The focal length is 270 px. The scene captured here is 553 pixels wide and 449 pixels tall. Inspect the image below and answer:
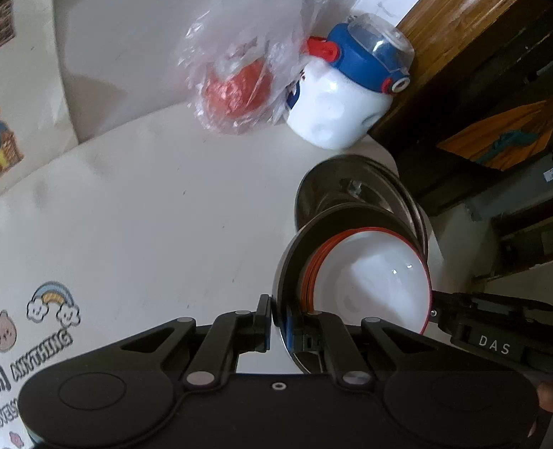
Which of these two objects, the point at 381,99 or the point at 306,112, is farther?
the point at 306,112

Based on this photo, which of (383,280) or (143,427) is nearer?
(143,427)

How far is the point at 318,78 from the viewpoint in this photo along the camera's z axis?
0.230 metres

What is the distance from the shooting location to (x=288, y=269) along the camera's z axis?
14.5 cm

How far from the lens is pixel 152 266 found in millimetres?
203

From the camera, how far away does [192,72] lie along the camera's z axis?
217mm

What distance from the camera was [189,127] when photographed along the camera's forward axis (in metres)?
0.259

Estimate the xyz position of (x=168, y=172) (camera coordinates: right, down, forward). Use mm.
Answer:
(-102, -50, 235)

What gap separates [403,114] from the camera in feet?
1.139

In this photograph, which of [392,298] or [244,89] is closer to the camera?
[392,298]

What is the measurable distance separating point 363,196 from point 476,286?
154.1 centimetres

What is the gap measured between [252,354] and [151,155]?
20.7 cm

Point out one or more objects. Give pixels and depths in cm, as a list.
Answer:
- steel bowl (287, 262): 14.6 cm
- blue lid (360, 58): 19.8 cm

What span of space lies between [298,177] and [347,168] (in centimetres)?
5.3

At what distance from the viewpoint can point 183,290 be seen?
20.7 cm

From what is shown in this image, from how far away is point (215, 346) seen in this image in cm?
7.5

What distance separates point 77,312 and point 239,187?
0.621ft

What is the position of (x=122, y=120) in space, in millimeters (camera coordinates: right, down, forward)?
(-161, -111, 231)
